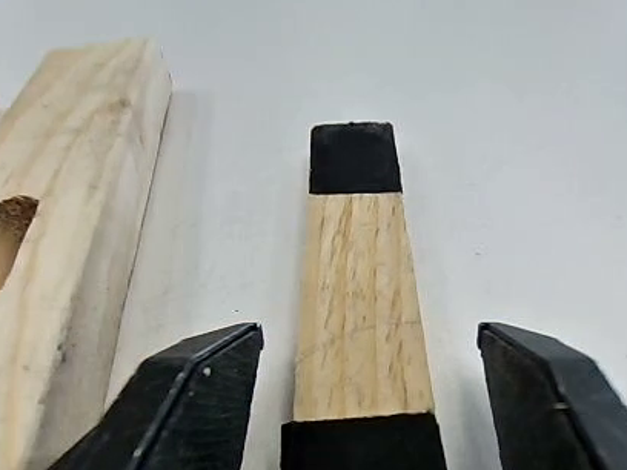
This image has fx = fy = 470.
Let me know the depth of point 610,315.
A. 23 centimeters B. 16 centimeters C. 11 centimeters
C.
How far does the camera sit from point 234,303?
A. 12 centimeters B. 47 centimeters C. 24 centimeters D. 6 centimeters
A.
whether point 117,72 is farther from the viewer than point 283,264
A. Yes B. No
A.
How far is point 443,248 from me, looking through this camera?
A. 25 centimeters B. 13 centimeters
B.
Please report the distance between the lens and point 325,243.
A. 7 centimeters B. 11 centimeters
B.
Next, the distance between point 234,303 and point 117,72.
A. 9 centimeters B. 6 centimeters
A.
Tell me the distance from the camera to point 266,334.
A. 4 centimeters B. 12 centimeters C. 2 centimeters D. 7 centimeters
B.
Distance between point 443,248 and point 283,264 please
A. 5 centimeters B. 7 centimeters
A.
